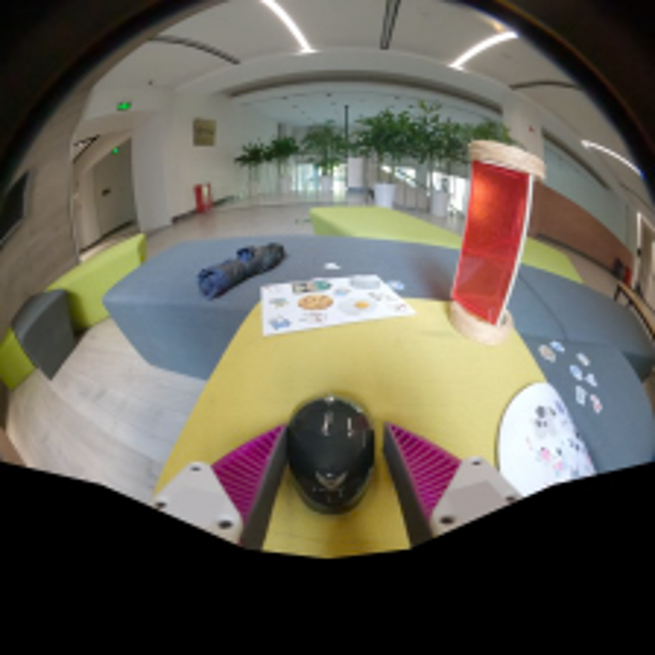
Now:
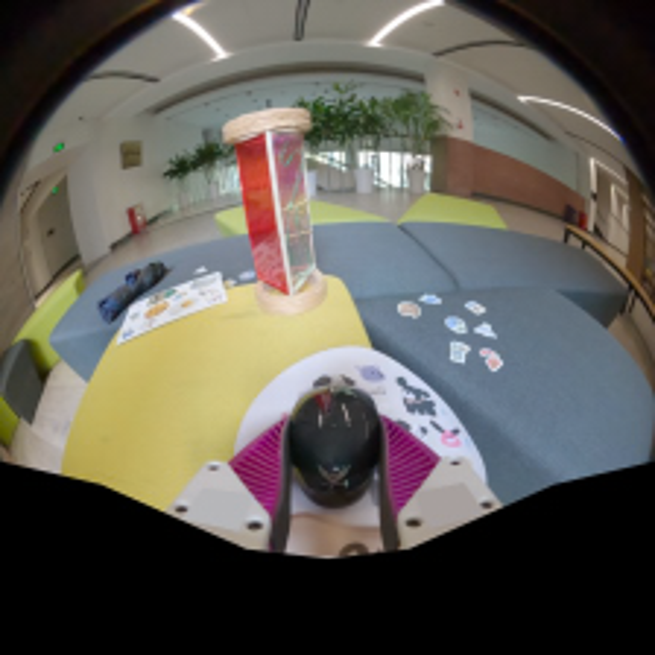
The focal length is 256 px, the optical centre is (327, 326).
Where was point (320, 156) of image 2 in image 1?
[396, 170]
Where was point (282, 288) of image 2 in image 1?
[488, 317]
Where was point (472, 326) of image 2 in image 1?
[584, 375]
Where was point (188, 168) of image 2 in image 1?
[261, 158]
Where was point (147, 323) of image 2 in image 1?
[310, 316]
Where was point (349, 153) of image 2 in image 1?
[422, 172]
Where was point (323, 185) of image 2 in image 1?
[399, 201]
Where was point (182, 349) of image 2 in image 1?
[390, 362]
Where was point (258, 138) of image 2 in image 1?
[515, 175]
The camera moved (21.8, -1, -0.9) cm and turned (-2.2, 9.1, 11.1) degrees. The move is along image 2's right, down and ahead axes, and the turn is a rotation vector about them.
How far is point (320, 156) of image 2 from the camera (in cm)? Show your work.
In image 1: (396, 170)
Lens distortion: too large to triangulate
Depth by eye ≈ 391.2 cm
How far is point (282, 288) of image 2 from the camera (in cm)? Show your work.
In image 1: (488, 317)
Lens distortion: too large to triangulate
Depth by eye ≈ 32.7 cm
